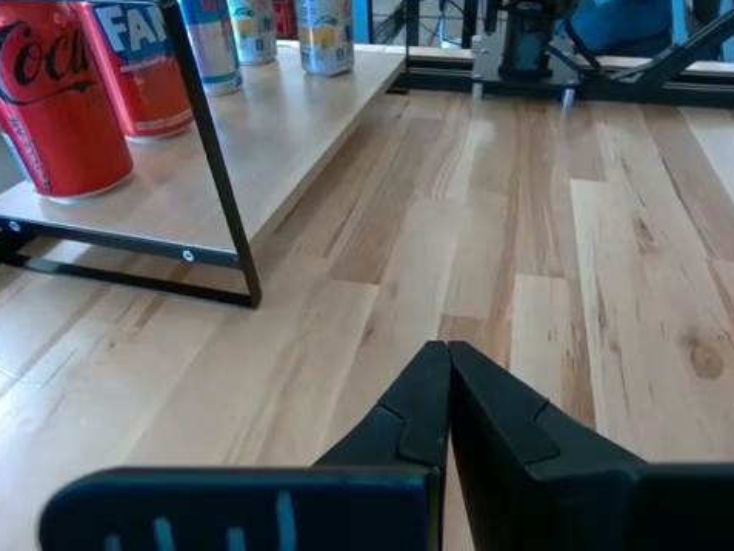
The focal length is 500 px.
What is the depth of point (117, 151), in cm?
34.0
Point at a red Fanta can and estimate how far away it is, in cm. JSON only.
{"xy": [125, 26], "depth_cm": 34.9}
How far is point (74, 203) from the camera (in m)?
0.332
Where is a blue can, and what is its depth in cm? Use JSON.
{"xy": [217, 73], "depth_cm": 47.5}
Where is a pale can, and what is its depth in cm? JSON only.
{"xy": [326, 51], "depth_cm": 51.8}
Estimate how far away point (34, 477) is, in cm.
23.2
